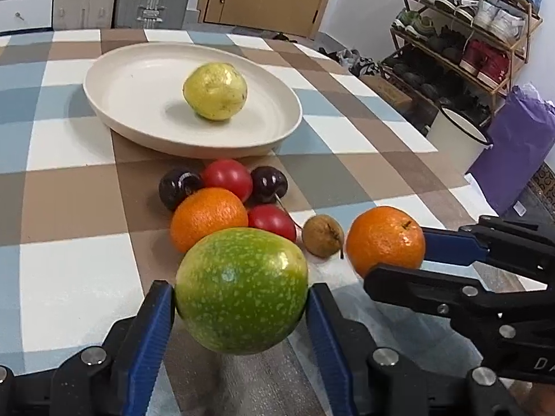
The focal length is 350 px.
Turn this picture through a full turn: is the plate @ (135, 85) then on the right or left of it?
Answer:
left
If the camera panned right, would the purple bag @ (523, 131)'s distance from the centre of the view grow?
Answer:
no
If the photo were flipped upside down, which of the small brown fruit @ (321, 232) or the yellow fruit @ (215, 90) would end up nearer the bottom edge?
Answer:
the yellow fruit
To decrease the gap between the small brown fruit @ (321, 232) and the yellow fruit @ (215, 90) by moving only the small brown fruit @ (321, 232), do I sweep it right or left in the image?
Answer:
left
